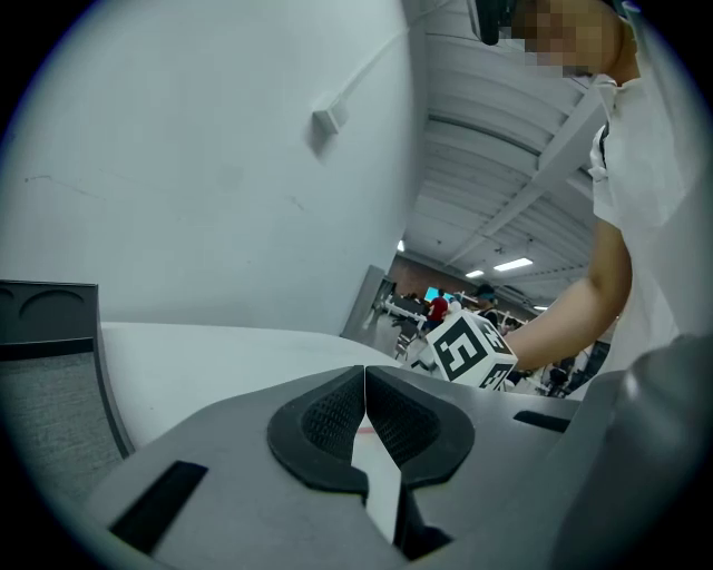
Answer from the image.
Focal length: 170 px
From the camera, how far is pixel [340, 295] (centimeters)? Somewhere near 104.3cm.
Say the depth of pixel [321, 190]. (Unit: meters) That's 0.503m.
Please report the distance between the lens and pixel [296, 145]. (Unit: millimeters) Roughly 336mm.
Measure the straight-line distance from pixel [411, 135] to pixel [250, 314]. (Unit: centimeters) 152.2cm or so.
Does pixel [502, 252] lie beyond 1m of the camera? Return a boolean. True
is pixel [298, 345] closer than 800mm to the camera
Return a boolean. True
